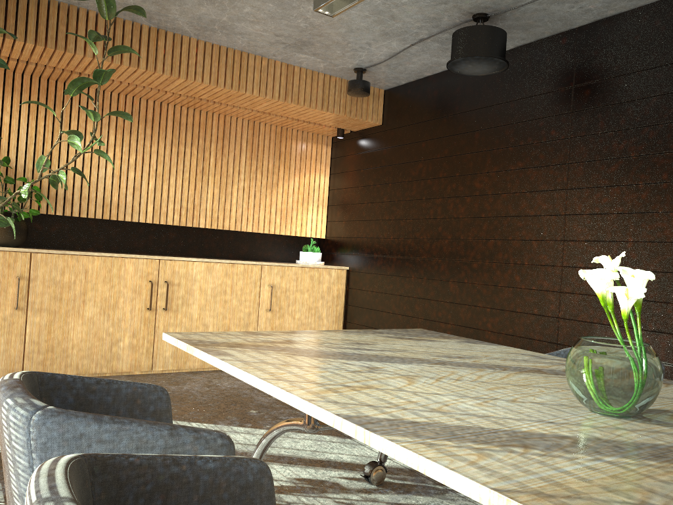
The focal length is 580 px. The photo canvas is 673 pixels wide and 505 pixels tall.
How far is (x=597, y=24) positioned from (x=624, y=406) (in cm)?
403

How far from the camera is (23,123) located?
239 inches

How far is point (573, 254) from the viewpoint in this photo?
16.0 feet

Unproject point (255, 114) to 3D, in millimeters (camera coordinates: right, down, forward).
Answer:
(-993, -1693, 7133)

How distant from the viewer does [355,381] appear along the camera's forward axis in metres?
2.18

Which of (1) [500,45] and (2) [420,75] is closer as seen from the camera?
(1) [500,45]

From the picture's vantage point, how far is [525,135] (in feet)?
17.6

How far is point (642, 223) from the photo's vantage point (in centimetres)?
441

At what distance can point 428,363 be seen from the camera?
8.71 ft

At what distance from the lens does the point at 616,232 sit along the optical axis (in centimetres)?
458

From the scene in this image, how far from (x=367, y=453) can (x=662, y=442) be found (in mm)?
2792

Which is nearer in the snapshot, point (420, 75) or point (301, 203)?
point (420, 75)

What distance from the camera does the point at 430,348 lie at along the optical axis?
3157 millimetres

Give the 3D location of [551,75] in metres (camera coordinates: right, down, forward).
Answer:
(1.91, -1.57, 5.18)

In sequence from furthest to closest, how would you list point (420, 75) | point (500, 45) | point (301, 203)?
point (301, 203) > point (420, 75) > point (500, 45)

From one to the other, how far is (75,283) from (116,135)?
181 centimetres

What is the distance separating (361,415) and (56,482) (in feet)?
2.86

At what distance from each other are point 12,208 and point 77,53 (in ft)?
5.50

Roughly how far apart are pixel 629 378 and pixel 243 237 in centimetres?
629

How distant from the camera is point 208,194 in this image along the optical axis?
7192 mm

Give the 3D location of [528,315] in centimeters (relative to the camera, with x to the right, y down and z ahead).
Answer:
(172, 57, 522)

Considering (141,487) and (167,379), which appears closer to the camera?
(141,487)

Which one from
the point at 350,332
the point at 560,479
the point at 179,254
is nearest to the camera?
the point at 560,479
